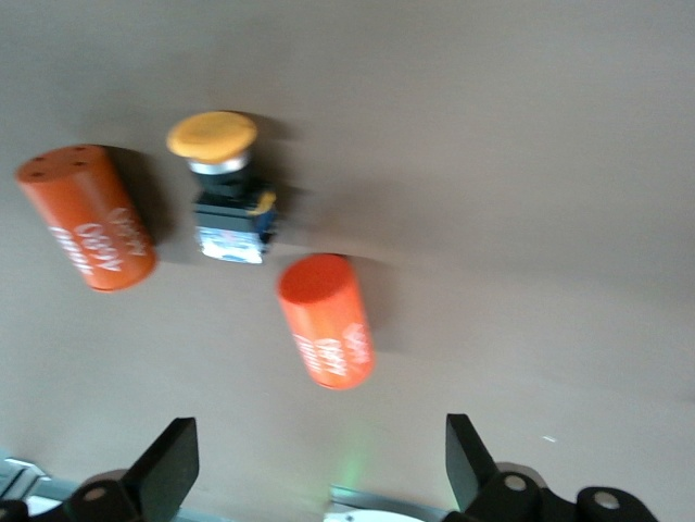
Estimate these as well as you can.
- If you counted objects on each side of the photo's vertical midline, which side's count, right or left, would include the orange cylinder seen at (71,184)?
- left
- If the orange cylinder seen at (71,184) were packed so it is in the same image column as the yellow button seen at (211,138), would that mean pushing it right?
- yes
